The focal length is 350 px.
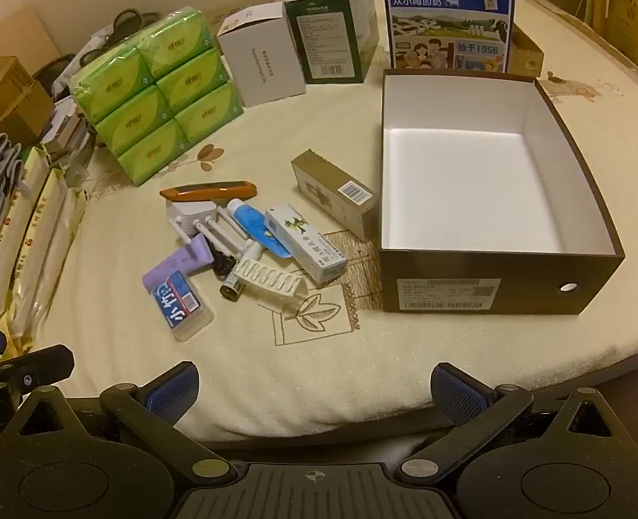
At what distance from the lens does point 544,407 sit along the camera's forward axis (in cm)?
7.2

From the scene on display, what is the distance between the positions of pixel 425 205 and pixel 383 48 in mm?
543

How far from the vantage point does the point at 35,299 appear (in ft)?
1.591

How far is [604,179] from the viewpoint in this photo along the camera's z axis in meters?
0.450

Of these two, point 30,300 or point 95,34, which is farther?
point 95,34

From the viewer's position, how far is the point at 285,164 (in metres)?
0.575

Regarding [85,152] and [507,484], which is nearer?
[507,484]

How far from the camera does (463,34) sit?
1.641 feet

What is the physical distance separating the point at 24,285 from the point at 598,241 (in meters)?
0.823

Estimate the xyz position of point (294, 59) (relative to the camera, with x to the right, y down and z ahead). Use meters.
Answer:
(-0.046, -0.398, 0.630)

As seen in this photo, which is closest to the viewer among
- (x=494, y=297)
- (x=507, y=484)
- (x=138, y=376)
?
(x=507, y=484)

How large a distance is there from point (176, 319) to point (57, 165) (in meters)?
0.500

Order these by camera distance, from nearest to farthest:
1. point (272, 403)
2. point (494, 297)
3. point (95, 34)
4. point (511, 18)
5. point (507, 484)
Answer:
point (507, 484), point (494, 297), point (272, 403), point (511, 18), point (95, 34)

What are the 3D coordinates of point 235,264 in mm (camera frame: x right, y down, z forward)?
(-109, 6, 459)

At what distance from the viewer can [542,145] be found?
44.4cm

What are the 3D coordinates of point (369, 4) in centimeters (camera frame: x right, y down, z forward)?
(12.0, -60.7, 68.3)

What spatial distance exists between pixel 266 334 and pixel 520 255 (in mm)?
287

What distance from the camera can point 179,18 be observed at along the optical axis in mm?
493

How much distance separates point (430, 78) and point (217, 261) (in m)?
0.416

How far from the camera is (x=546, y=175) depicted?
44.3 centimetres

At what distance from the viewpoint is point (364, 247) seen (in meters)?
0.454

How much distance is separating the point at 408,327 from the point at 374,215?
0.451ft

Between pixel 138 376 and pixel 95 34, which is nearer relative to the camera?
pixel 138 376
